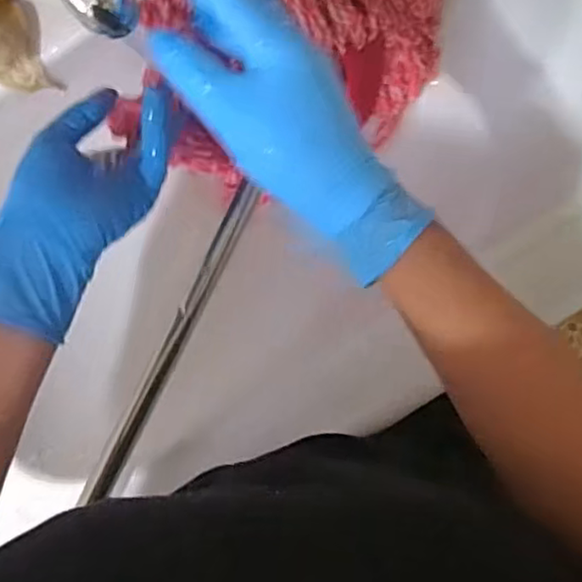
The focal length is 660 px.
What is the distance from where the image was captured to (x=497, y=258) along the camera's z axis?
0.46 metres

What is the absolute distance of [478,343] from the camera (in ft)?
0.99

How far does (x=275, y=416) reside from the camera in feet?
1.60

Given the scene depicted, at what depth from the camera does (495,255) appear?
1.499ft

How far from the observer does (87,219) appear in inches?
15.67

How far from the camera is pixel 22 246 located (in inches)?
14.97

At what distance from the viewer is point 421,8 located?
1.598 ft

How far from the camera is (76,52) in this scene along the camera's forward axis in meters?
0.49

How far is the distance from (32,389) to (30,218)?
0.10 meters

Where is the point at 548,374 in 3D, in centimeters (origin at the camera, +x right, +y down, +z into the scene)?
(11.4, 3.5, 29.0)

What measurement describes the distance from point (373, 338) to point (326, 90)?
0.21 meters

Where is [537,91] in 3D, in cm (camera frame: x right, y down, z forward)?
(19.7, -16.0, 49.4)

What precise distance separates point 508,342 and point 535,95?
28.5 centimetres

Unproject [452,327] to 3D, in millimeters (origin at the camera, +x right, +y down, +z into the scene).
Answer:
(76, 16, 305)

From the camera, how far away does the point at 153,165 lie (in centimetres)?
42.8
